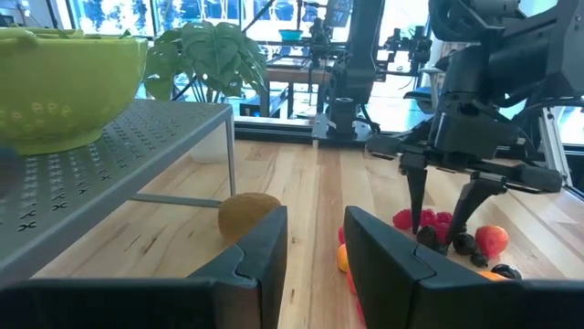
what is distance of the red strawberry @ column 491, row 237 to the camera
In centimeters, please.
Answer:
Close to 31.7 centimeters.
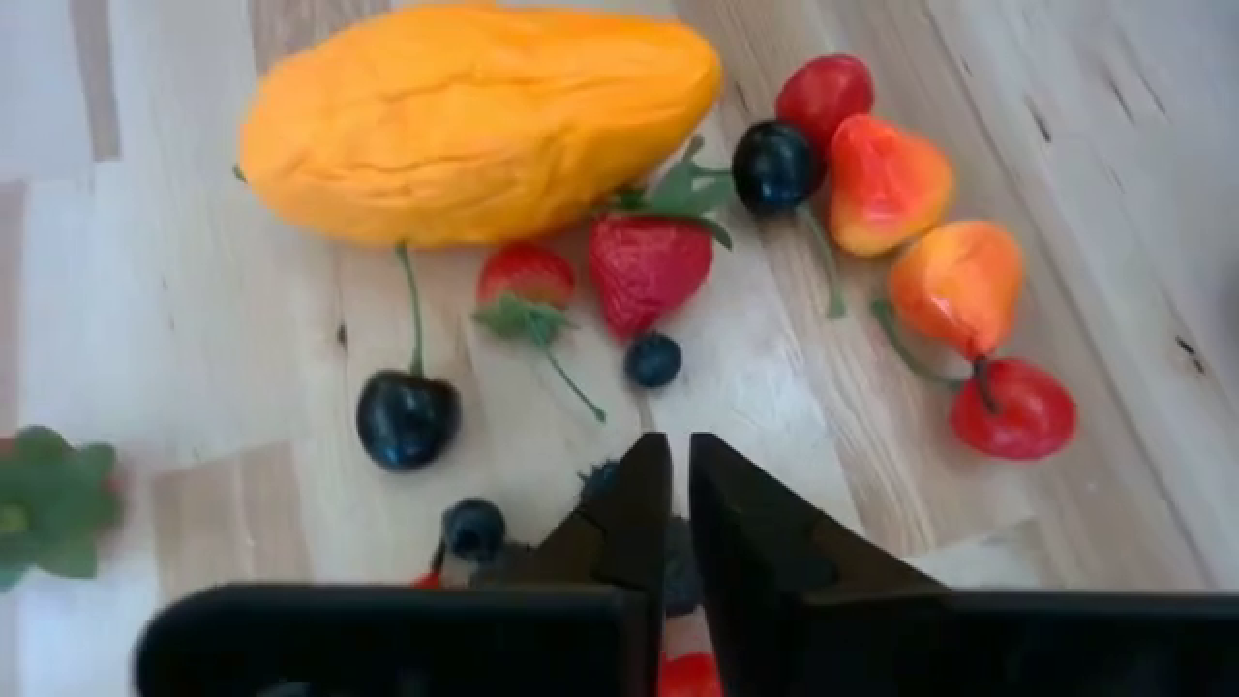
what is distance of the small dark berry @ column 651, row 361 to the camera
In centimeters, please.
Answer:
Close to 16.2 centimeters.
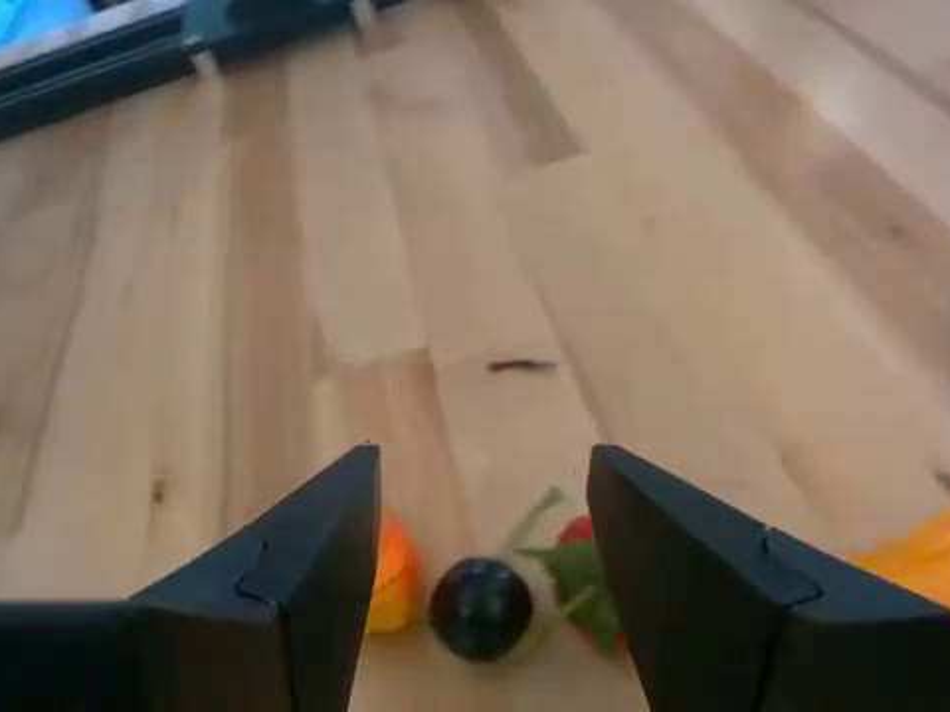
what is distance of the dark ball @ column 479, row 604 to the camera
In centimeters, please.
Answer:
Close to 14.7 centimeters.
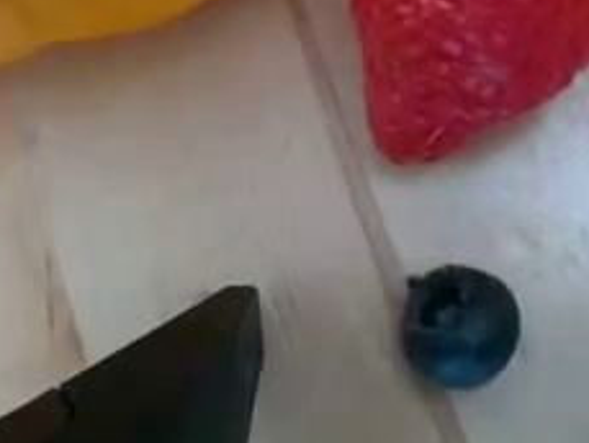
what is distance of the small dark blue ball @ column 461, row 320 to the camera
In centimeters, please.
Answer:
Close to 10.2 centimeters.
